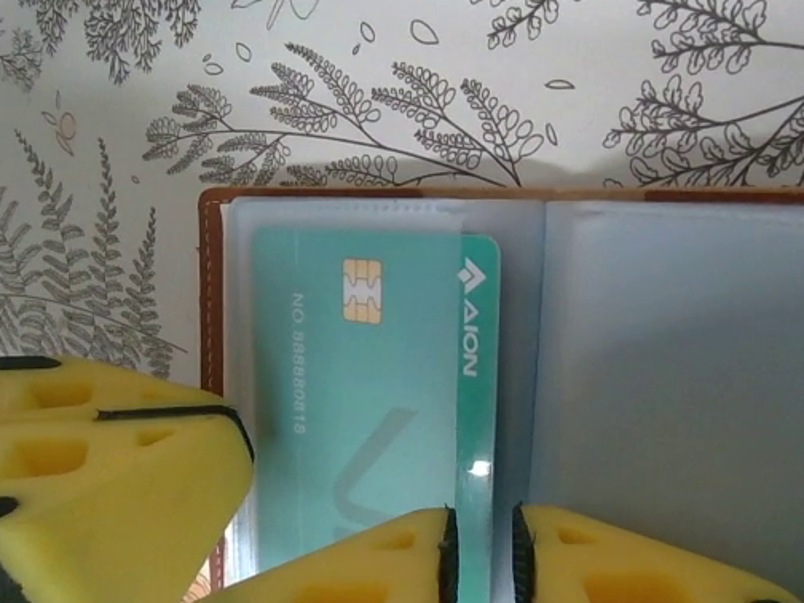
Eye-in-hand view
(1) tool tip to the brown card holder @ (x=211, y=283), distance please
Spell it out.
Solution: three inches
(2) does the tool need to go right to center on the teal credit card @ (x=378, y=394)
Return a boolean.
Solution: false
(3) If I'm looking through this camera, how far away is the teal credit card @ (x=378, y=394)? Spell it out.
Solution: four inches
